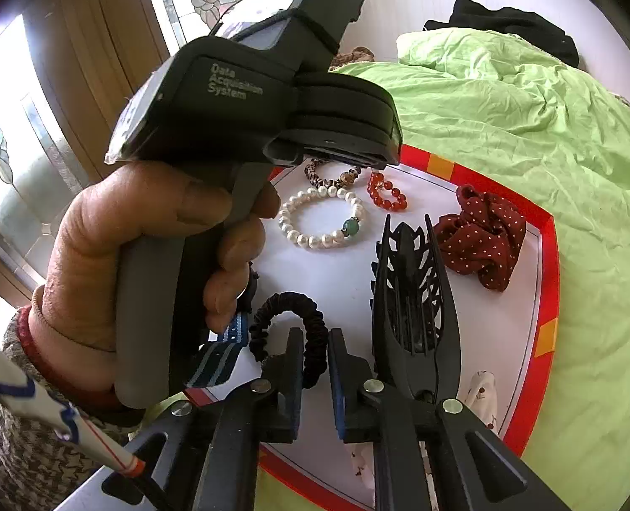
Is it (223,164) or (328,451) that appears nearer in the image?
(223,164)

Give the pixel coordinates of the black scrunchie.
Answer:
(290,328)

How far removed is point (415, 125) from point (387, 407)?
35.0 cm

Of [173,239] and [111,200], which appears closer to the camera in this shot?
[111,200]

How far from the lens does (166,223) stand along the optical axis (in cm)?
6.7

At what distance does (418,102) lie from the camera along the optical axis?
0.345 metres

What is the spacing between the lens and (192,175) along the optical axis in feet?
0.245

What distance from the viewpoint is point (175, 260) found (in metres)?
0.082

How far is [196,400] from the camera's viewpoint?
0.118 metres

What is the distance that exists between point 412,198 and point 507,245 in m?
0.094

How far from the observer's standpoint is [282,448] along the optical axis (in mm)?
111

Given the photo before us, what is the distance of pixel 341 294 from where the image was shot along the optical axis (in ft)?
0.539

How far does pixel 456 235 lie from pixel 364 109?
11.9 cm

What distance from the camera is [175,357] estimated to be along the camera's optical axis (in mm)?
89

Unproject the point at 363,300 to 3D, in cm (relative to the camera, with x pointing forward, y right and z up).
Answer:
(16.0, 3.1, -2.9)

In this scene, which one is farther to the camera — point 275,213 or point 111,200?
point 275,213

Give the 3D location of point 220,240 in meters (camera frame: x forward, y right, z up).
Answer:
(0.096, -0.037, 0.006)

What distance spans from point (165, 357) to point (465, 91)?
1.646 feet
